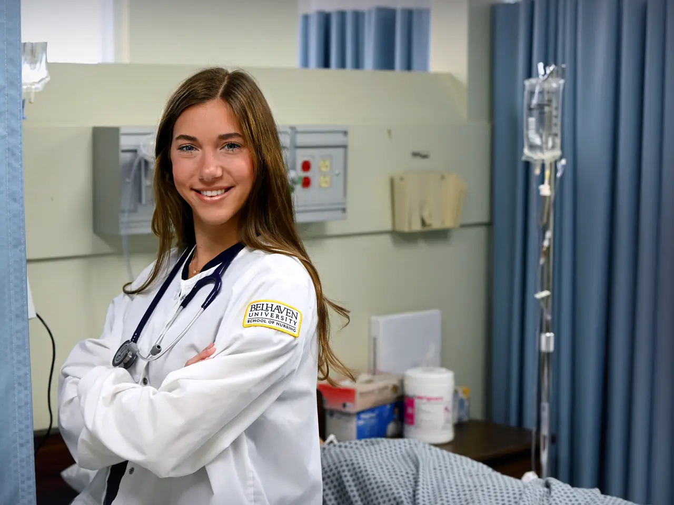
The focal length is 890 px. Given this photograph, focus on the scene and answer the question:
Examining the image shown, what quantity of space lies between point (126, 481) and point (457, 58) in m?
2.16

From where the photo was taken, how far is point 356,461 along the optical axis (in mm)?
2389

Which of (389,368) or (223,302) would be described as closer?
(223,302)

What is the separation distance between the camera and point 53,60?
2537mm

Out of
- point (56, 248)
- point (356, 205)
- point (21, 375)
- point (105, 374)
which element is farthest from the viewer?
point (356, 205)

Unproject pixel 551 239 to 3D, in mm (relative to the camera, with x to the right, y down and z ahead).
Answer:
(701, -44, 2900)

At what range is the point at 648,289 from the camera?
9.25 feet

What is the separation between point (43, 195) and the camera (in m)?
2.43

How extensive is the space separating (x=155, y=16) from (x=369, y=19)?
106 cm

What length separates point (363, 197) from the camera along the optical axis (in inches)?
121

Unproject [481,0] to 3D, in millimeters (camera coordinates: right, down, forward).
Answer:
(535, -934, 3283)

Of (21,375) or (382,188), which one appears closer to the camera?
(21,375)

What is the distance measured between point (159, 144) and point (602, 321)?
176cm

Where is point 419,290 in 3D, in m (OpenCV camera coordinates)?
(0.31, 0.14, 3.29)

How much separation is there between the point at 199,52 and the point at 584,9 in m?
1.27

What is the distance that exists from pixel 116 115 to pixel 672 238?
1.73m

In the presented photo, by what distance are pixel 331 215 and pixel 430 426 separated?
0.76 m

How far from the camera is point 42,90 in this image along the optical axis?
2439 millimetres

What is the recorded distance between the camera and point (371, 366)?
3.15 meters

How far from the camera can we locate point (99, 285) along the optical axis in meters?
2.58

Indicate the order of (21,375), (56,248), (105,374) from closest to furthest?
(21,375), (105,374), (56,248)

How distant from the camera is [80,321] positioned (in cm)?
255

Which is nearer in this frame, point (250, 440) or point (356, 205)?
point (250, 440)
